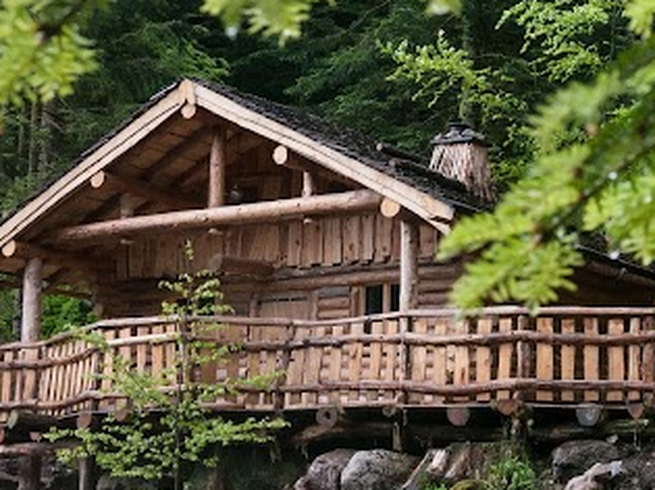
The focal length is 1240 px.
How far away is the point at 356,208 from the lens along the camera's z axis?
17.3 meters

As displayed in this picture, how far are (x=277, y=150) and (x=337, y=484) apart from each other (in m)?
4.89

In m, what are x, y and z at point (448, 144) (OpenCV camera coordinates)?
(1.90, -1.59, 19.51)

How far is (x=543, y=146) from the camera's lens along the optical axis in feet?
6.74

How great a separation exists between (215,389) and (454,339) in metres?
3.01

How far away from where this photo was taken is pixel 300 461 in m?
17.1

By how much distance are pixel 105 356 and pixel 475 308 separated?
1584 centimetres

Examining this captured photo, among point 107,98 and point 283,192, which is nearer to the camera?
point 283,192

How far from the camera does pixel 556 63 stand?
65.5 feet

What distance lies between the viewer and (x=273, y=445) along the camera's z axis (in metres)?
16.9

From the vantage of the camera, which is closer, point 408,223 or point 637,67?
point 637,67

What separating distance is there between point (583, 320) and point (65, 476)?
9.16 meters

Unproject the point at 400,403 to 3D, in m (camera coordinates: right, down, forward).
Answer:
(0.91, 1.98, 15.46)

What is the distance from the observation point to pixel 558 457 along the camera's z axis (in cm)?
1445

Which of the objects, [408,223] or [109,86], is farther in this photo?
[109,86]

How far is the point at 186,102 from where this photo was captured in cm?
1818

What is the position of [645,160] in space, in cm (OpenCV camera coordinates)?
(50, -13, 191)

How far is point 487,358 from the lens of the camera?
596 inches

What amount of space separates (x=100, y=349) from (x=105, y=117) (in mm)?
11614

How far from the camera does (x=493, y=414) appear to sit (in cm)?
1562

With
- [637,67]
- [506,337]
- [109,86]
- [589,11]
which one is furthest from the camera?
[109,86]

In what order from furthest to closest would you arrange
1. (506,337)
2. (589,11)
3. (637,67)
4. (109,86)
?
(109,86) > (589,11) > (506,337) > (637,67)

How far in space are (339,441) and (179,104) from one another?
17.5 feet
